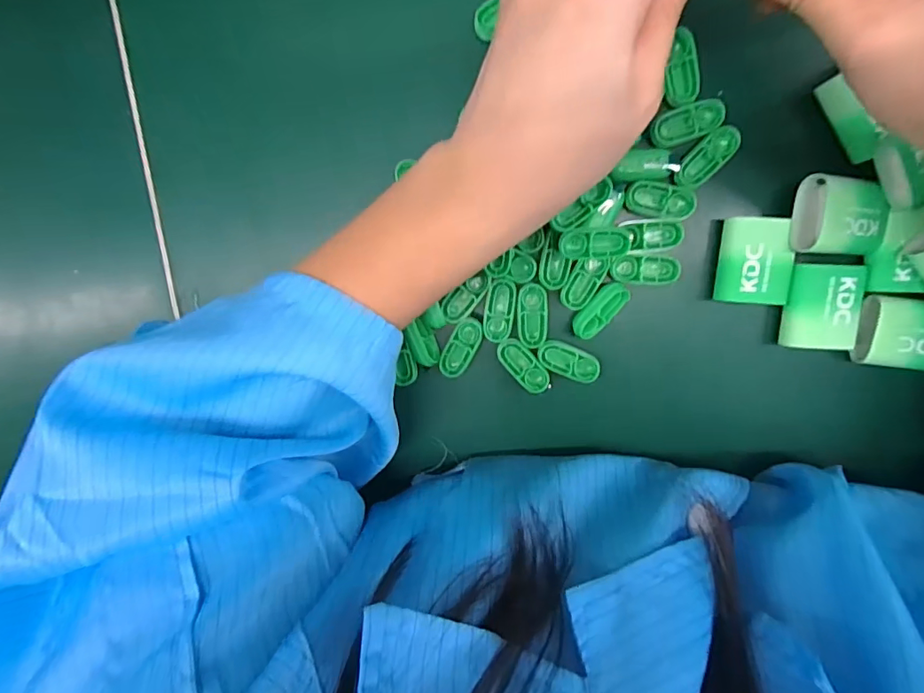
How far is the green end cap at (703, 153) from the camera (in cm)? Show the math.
Edge pixels: (678, 185), (737, 129)
True size ≈ 4.0 cm
Size in pixels = √((737 − 678)² + (185 − 129)²) = 81 px
Focal length ≈ 500 px
Depth = focal length × true size / size in pixels = 500 × 4.0 / 81 = 24.7 cm
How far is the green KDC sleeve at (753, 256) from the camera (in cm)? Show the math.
Edge pixels: (754, 216), (755, 304)
True size ≈ 4.4 cm
Size in pixels = √((755 − 754)² + (304 − 216)²) = 88 px
Depth = focal length × true size / size in pixels = 500 × 4.4 / 88 = 25.0 cm
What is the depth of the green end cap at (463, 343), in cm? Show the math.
Edge pixels: (476, 318), (446, 376)
True size ≈ 3.6 cm
Size in pixels = √((476 − 446)² + (376 − 318)²) = 65 px
Depth = focal length × true size / size in pixels = 500 × 3.6 / 65 = 27.7 cm
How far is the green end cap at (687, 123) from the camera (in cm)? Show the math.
Edge pixels: (649, 136), (726, 111)
True size ≈ 4.0 cm
Size in pixels = √((726 − 649)² + (136 − 111)²) = 81 px
Depth = focal length × true size / size in pixels = 500 × 4.0 / 81 = 24.7 cm
